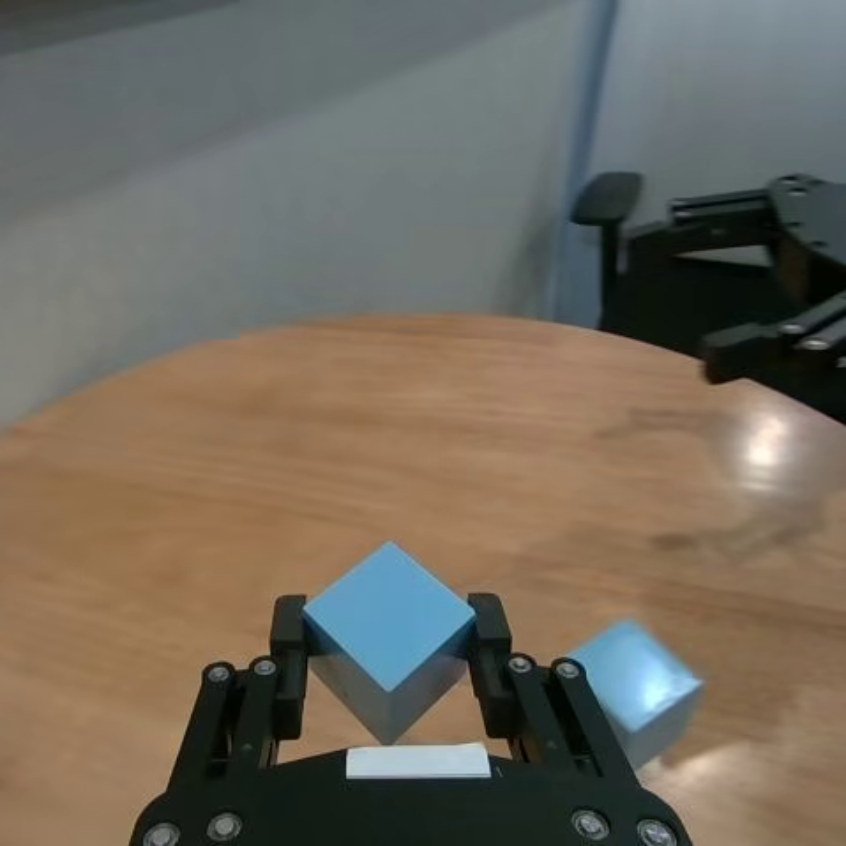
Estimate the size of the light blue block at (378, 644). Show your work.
Physical size ~ 3.7 cm
Endpoints: (334, 689), (440, 583)
Size in the image = sqrt((440 - 334)**2 + (689 - 583)**2) = 150 px
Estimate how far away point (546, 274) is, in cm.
134.3
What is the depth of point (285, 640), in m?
0.152
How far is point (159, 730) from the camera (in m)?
0.277
